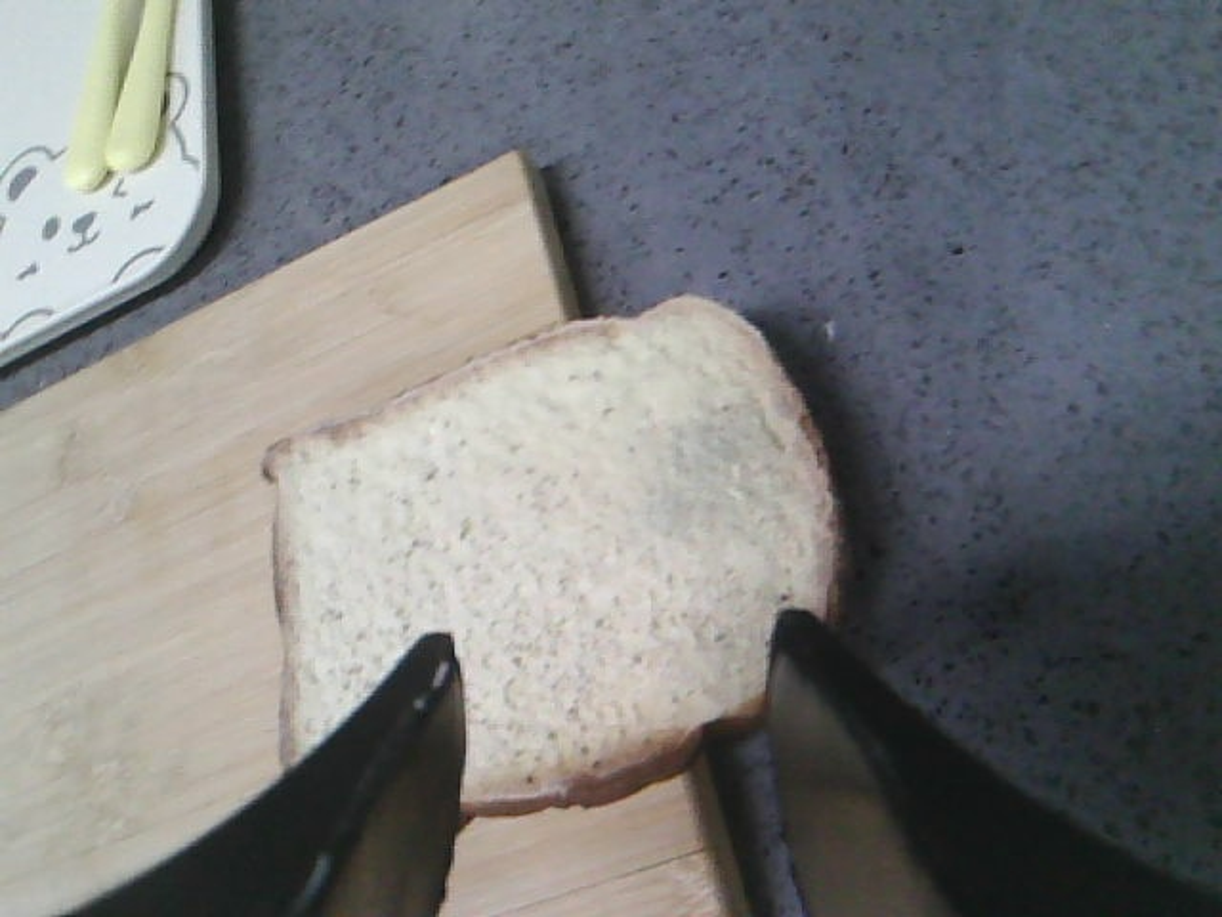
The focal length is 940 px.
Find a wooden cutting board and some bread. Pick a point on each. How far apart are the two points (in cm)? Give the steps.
Wooden cutting board: at (138, 612), depth ≈ 27.6 cm
Bread: at (600, 505), depth ≈ 21.2 cm
Gap in the image plane ≈ 13.9 cm
Depth gap = 27.6 - 21.2 = 6.4 cm
Straight-line distance = √(gap in the image plane² + depth gap²) = √(13.9² + 6.4²) = 15.3 cm
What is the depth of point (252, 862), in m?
0.069
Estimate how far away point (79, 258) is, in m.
0.367
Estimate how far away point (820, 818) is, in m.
0.093
